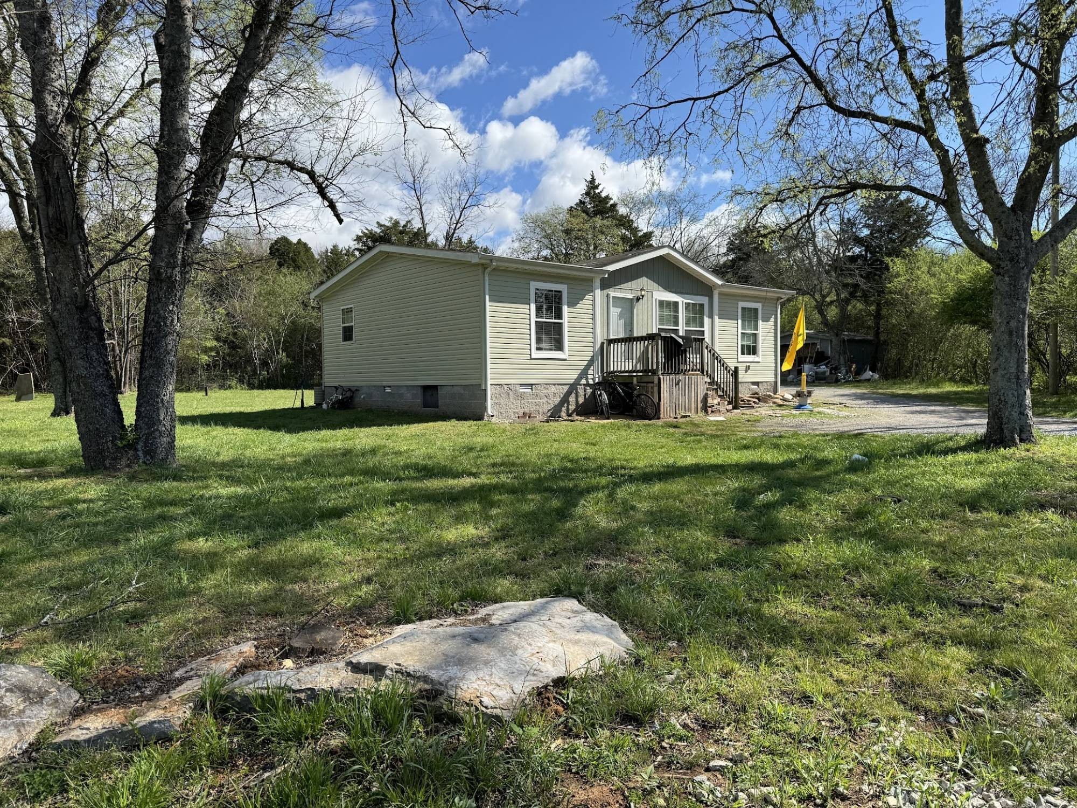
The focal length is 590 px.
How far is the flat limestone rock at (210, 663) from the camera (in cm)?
236.7
